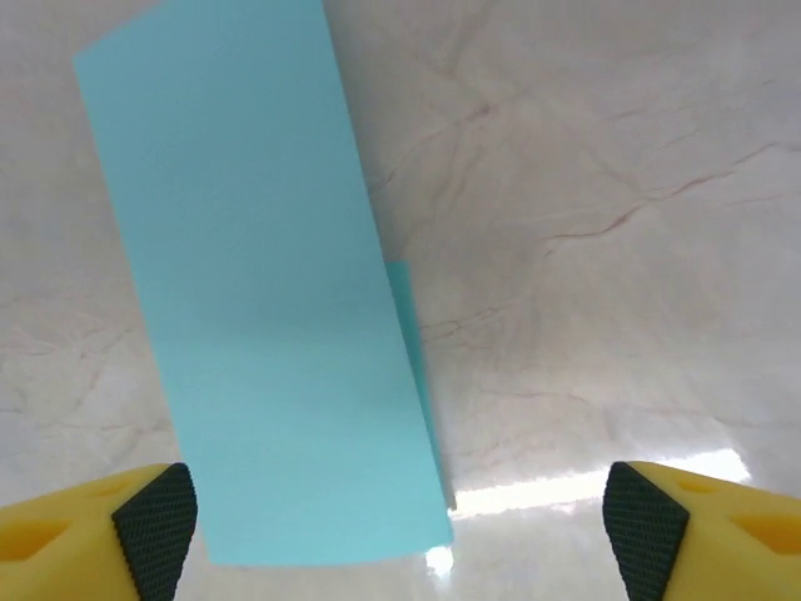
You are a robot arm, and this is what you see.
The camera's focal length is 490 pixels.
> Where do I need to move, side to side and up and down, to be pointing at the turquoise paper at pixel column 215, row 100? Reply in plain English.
Needs 0.062 meters left and 0.061 meters up to point at the turquoise paper at pixel column 215, row 100.
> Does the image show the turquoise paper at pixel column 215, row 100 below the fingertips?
No.
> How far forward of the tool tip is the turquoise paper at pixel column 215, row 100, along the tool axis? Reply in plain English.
Around 0.115 meters to go.
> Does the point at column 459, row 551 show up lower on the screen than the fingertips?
Yes.
